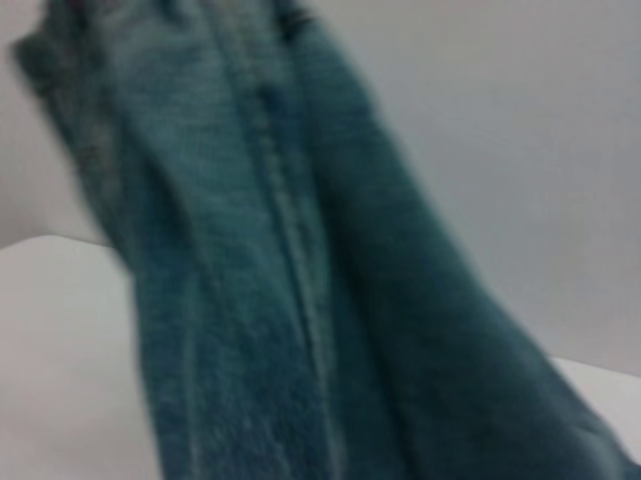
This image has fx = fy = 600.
<question>Straight-line distance, the surface at <548, 27> to the surface at <478, 34>?
(A) 33 mm
(B) 120 mm
(C) 51 mm
(D) 78 mm</question>
<answer>A</answer>
<question>Range to the surface at <620, 20>?
(A) 268 mm
(B) 525 mm
(C) 136 mm
(D) 1031 mm</question>
<answer>A</answer>
<question>Range to the surface at <548, 27>?
(A) 138 mm
(B) 283 mm
(C) 578 mm</question>
<answer>B</answer>
<question>Work out how far the surface at <478, 34> is from the camera's viewpoint.
(A) 141 mm
(B) 66 mm
(C) 301 mm
(D) 642 mm</question>
<answer>C</answer>
<question>farther from camera: the surface at <18, 325> than the surface at <544, 22>?
(A) No
(B) Yes</question>
<answer>B</answer>
